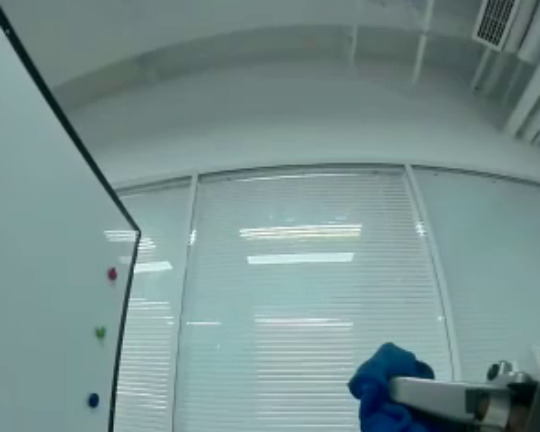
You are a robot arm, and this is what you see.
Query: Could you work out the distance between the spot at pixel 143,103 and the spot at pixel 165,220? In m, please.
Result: 1.24
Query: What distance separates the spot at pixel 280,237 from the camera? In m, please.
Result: 1.27
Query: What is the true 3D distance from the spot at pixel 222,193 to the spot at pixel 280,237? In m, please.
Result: 0.41
